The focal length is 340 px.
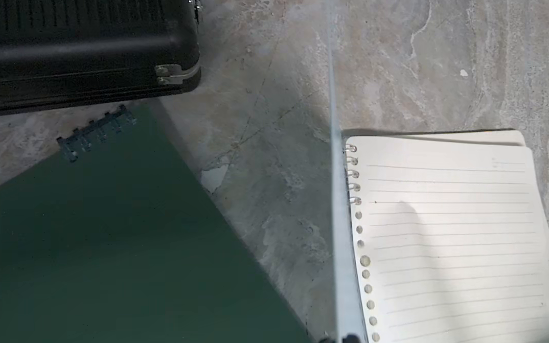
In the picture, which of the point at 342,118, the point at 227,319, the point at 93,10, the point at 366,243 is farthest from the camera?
the point at 342,118

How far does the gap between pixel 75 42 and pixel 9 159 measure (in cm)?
8.8

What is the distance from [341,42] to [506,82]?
0.17 metres

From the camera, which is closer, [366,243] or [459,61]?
[366,243]

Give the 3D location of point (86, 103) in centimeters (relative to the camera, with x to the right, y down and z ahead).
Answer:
(-11.8, -4.2, 24.8)

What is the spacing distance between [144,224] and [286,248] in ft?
0.30

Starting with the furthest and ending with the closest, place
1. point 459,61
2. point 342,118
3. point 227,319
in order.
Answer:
point 459,61 → point 342,118 → point 227,319

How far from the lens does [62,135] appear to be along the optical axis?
9.72 inches

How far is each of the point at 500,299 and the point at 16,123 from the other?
0.36 metres

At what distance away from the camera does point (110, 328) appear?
0.727ft

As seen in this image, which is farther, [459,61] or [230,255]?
[459,61]

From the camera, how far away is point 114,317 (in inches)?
8.78

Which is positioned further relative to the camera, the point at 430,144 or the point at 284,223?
the point at 430,144

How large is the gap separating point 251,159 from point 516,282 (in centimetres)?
23.1

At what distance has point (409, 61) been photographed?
291 millimetres

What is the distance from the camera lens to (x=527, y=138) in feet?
0.94

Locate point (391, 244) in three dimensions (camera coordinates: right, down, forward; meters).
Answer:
(0.089, 0.052, 0.250)

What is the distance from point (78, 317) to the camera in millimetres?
221

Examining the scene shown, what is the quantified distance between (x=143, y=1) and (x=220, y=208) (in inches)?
4.96

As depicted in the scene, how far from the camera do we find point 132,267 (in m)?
0.23

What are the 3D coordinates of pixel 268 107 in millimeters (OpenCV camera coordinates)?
(-3, -46, 266)

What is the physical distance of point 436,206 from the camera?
0.856ft

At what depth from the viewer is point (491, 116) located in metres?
0.29
